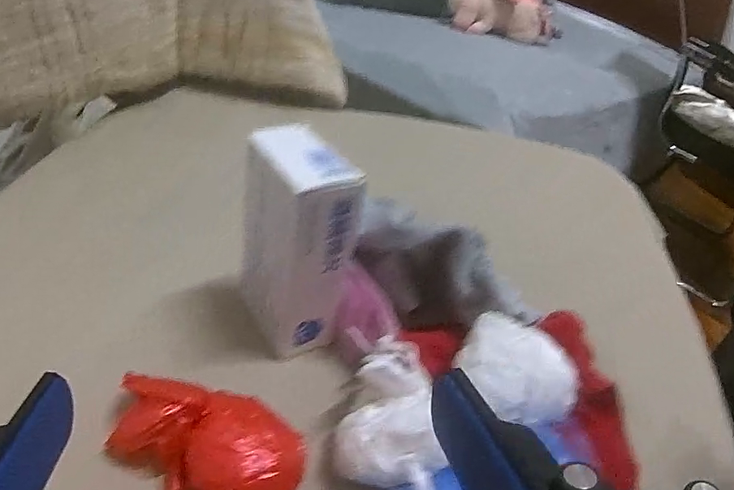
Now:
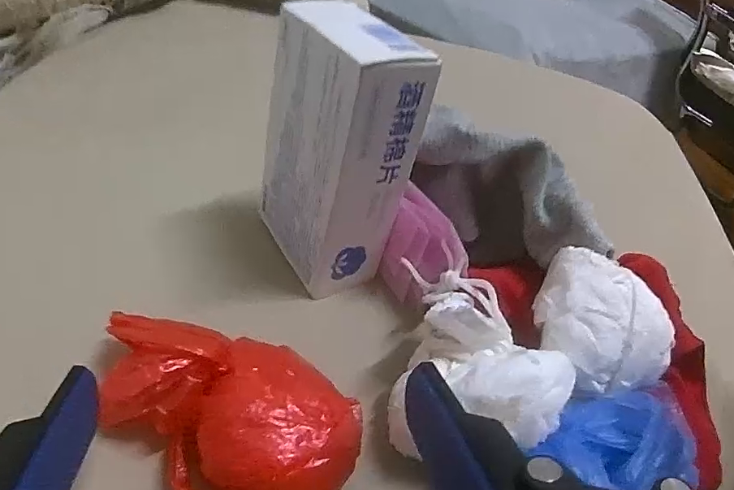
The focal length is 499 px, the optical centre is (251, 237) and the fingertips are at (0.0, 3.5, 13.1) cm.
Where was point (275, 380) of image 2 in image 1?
[243, 419]
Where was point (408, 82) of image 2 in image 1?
[337, 200]
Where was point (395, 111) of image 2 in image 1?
[331, 221]
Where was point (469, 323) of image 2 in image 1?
[390, 377]
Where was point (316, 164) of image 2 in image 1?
[275, 260]
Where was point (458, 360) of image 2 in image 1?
[382, 404]
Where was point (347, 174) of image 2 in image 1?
[298, 268]
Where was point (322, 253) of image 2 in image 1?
[284, 326]
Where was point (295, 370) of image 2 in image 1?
[259, 412]
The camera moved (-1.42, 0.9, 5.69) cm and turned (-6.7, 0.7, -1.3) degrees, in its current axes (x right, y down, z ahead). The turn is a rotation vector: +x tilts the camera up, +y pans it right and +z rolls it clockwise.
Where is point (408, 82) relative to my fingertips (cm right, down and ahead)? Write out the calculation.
In image 1: (337, 200)
Lens distortion: too large to triangulate
Depth by eye ≈ 14.1 cm
Right of the camera ≈ 4.7 cm
Down from the camera ≈ -4.7 cm
From the fingertips = (right, down, depth) - fingertips = (4.7, -4.7, 14.1) - (0.0, 3.5, 13.1) = (4.7, -8.2, 1.0) cm
Would the fingertips close on that exact spot? no
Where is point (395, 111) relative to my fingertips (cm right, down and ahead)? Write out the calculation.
In image 1: (331, 221)
Lens distortion: too large to triangulate
Depth by eye ≈ 14.8 cm
Right of the camera ≈ 4.5 cm
Down from the camera ≈ -3.9 cm
From the fingertips = (right, down, depth) - fingertips = (4.5, -3.9, 14.8) - (0.0, 3.5, 13.1) = (4.5, -7.4, 1.7) cm
Would the fingertips close on that exact spot? no
